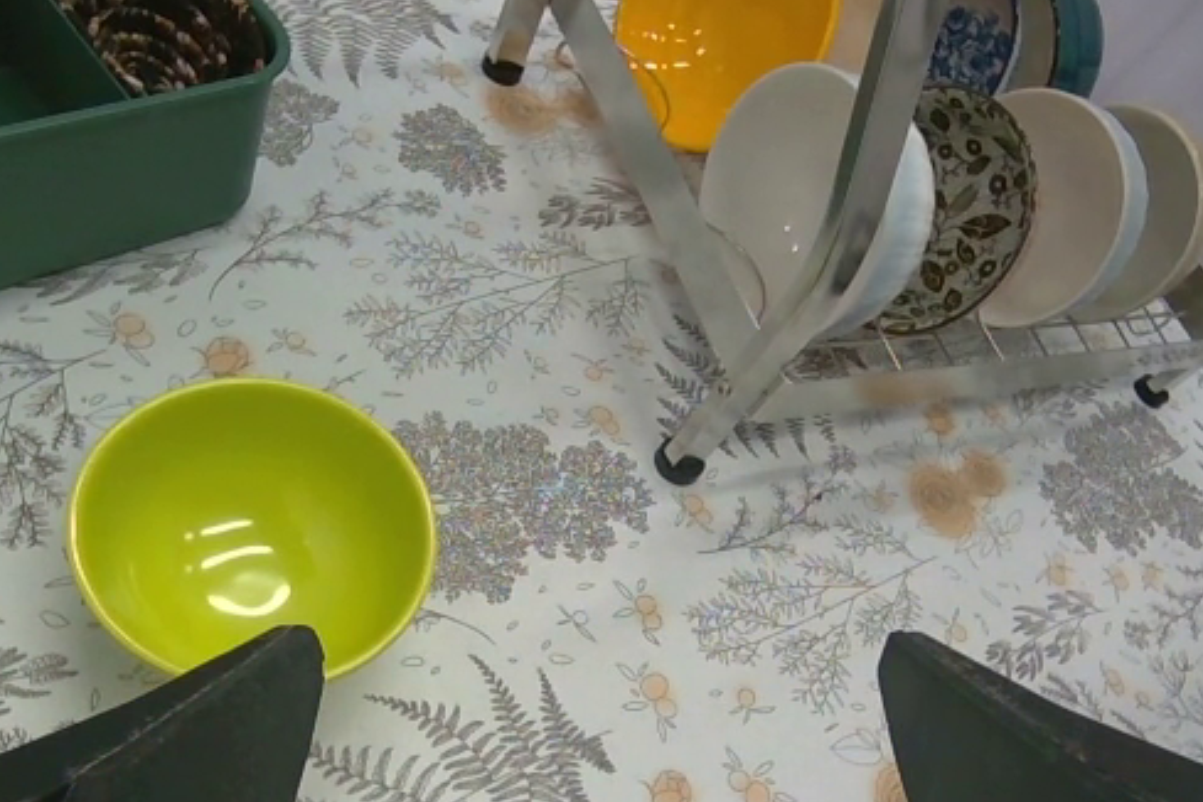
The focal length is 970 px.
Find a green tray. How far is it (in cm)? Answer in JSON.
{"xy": [50, 170], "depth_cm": 32.9}
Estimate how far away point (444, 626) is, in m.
0.375
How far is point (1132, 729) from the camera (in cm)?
49.0
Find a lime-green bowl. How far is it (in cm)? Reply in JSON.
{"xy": [247, 508], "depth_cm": 34.5}
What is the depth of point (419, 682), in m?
0.361
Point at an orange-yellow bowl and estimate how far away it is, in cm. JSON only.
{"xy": [717, 11], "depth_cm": 48.4}
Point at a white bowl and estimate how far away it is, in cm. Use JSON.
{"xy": [1088, 220], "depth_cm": 46.1}
